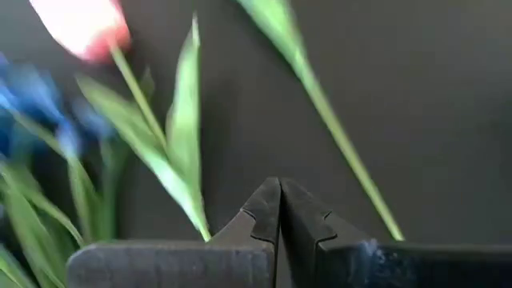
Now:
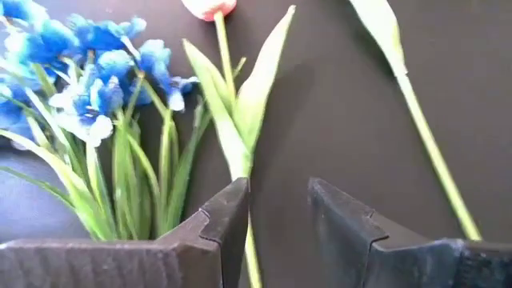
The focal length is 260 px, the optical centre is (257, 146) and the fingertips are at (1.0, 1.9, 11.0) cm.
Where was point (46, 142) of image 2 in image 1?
out of view
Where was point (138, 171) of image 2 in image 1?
[49, 224]
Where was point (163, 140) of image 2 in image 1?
[74, 184]
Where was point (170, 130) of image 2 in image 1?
[79, 172]
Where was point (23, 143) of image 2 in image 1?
out of view
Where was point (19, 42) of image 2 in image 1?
out of view
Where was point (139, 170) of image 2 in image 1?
[50, 222]
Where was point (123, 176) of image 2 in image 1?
[30, 232]
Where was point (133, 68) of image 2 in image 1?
[10, 114]
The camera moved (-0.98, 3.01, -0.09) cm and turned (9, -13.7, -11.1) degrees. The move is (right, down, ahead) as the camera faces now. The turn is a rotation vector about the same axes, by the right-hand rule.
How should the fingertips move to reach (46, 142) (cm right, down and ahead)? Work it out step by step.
Same point in image 1: out of view, so can't triangulate
Depth by eye ~ 14.8 cm
Right of the camera ~ -12.2 cm
Down from the camera ~ -0.2 cm
Offset = (right, down, depth) - fingertips = (-12.2, -0.2, 14.8) - (1.0, 1.9, 11.0) = (-13.2, -2.1, 3.8) cm
If I closed now, would that point be between the fingertips? no
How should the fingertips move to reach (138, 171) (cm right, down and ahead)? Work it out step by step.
Same point in image 1: (49, 224)
Lens distortion: small
Corrected for the turn = (49, 224) rotated by (-9, 13.7, 11.1) degrees = (116, 223)
Disparity in y = 223 - 171 = 52 px
Pixels from centre = 223 - 146 = 77 px
Depth = (focal length * move down - pixels from centre * move ahead) / disparity = (260 * 3.01 - 77 * (-0.09)) / 52 = (782.6 - (-6.93)) / 52 = 789.53 / 52 = 15.2 cm
Right of the camera = (x - centre x) * depth / focal length = (138 - 257) * 15.2 / 260 = -7.0 cm
Down from the camera = (y - centre y) * depth / focal length = (171 - 146) * 15.2 / 260 = 1.5 cm
Offset = (right, down, depth) - fingertips = (-7.0, 1.5, 15.2) - (1.0, 1.9, 11.0) = (-8.0, -0.4, 4.2) cm
If I closed now, would that point be between the fingertips? no
